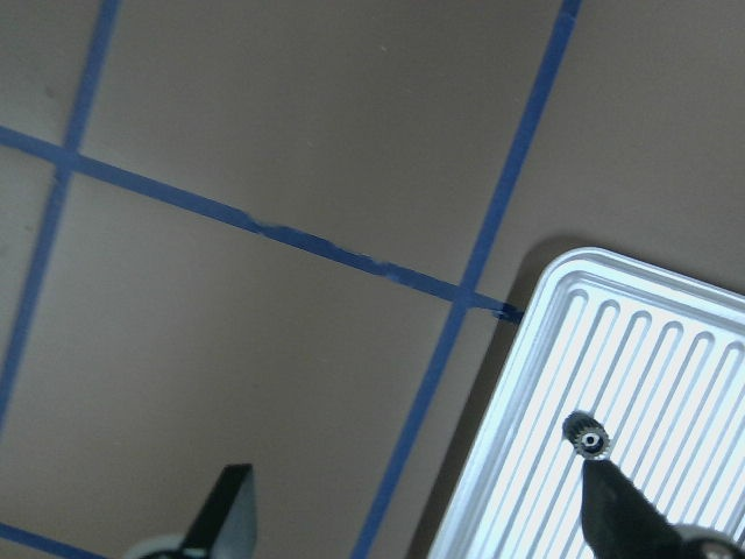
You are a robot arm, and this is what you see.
<question>Work out how far the gripper fingertips are from the ribbed metal tray at pixel [632, 342].
a. 2.8 inches
b. 4.8 inches
c. 1.7 inches
d. 8.2 inches</question>
<answer>d.</answer>
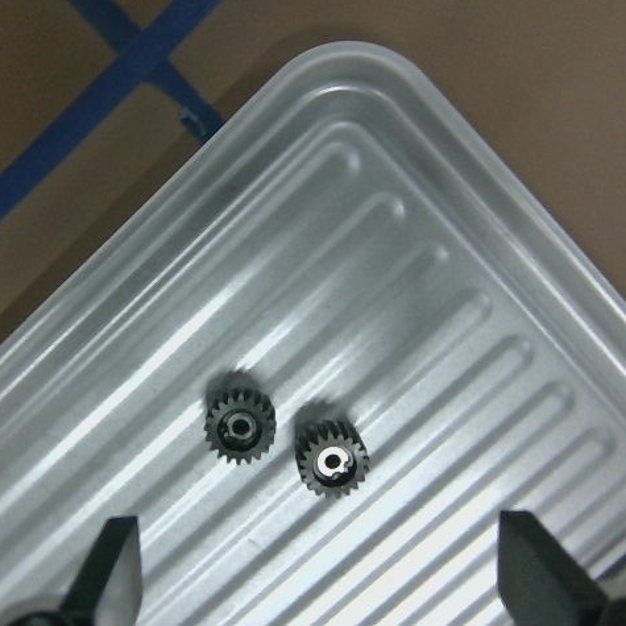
<question>Work out how far the gripper fingertips are from the ribbed metal tray at pixel [344, 251].
a. 3.1 inches
b. 1.5 inches</question>
<answer>a.</answer>
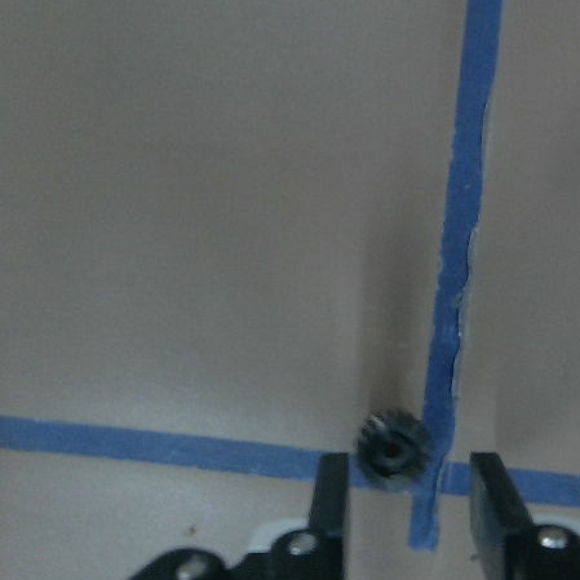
<question>Work out how far the gripper fingertips are from the small dark bearing gear at pixel [394, 442]. Report lengths in inches.</question>
<answer>0.6 inches</answer>
